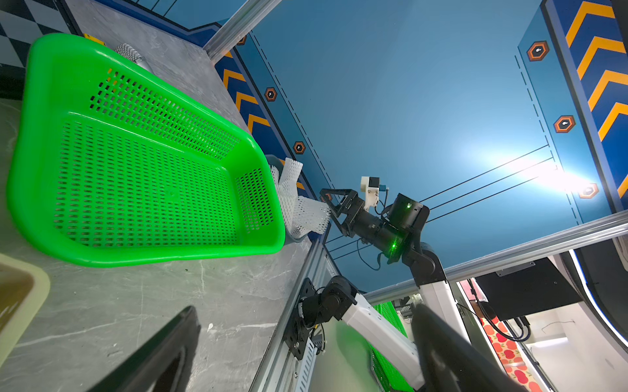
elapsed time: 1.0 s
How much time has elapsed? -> 1.0 s
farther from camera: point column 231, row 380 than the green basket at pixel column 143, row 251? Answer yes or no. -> Yes.
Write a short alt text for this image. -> Wrist camera view of a green basket on a grey table near a robot arm.
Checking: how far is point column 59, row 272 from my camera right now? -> About 23.2 centimetres.
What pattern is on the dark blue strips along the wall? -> They have a row of orange-yellow chevrons.
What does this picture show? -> A bright green plastic basket sits on a grey marbled surface, with a robot arm and a blue wall with orange chevrons beyond it.
